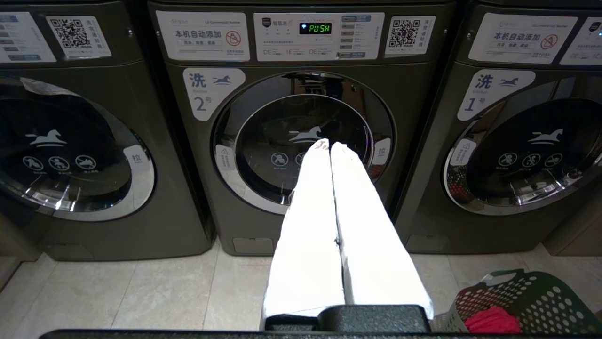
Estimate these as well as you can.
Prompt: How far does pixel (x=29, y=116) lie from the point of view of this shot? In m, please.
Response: About 0.81 metres

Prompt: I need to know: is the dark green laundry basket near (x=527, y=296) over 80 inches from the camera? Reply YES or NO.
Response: NO

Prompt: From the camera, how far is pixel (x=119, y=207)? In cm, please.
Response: About 105 centimetres

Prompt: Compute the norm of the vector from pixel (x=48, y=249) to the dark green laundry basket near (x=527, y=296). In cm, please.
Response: About 179 centimetres

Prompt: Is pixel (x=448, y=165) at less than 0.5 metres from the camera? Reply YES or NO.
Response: NO

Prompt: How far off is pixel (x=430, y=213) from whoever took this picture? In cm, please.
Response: About 115 centimetres

